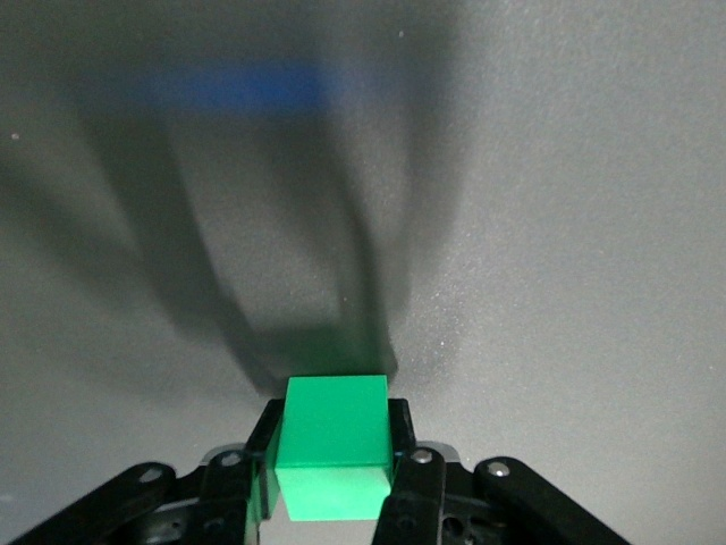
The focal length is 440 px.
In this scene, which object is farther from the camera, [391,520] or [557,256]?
[557,256]

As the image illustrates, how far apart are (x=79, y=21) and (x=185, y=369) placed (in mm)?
104

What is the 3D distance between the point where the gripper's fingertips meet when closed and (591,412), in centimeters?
10.4

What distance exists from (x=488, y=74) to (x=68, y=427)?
0.611ft

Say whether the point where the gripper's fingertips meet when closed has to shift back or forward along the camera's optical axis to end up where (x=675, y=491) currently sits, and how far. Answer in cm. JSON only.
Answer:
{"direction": "forward", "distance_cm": 6.2}

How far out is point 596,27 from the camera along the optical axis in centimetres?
9.3

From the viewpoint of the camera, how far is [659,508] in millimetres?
238

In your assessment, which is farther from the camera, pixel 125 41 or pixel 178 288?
pixel 178 288

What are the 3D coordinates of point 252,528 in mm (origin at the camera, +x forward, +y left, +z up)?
(99, 26, -57)

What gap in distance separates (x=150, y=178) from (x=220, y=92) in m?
0.029

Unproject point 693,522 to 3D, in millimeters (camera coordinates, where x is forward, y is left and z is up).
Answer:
(250, -187, -140)

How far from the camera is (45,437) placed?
0.552ft

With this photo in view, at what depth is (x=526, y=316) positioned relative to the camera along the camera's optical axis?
14.4cm

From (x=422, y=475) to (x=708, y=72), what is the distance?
11.6cm

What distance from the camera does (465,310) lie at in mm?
141

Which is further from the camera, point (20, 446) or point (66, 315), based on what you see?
point (20, 446)

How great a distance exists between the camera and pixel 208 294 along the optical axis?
13.1cm

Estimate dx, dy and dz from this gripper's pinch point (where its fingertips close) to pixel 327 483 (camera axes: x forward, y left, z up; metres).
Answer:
(-0.029, 0.002, -0.001)

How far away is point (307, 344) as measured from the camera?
146 mm

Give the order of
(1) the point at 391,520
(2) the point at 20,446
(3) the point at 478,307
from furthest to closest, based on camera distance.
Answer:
(2) the point at 20,446 → (3) the point at 478,307 → (1) the point at 391,520

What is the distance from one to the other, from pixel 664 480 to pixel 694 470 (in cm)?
1.5

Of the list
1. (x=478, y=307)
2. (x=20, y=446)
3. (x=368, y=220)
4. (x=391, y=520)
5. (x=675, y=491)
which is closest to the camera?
(x=391, y=520)

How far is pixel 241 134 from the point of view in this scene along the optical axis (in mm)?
103

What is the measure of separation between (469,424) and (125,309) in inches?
5.26

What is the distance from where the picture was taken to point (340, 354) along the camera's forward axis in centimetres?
15.0

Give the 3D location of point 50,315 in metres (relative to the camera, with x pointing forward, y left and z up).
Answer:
(0.132, 0.096, -0.011)

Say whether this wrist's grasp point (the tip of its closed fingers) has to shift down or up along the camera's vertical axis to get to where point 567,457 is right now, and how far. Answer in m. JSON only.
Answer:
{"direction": "down", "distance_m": 0.020}
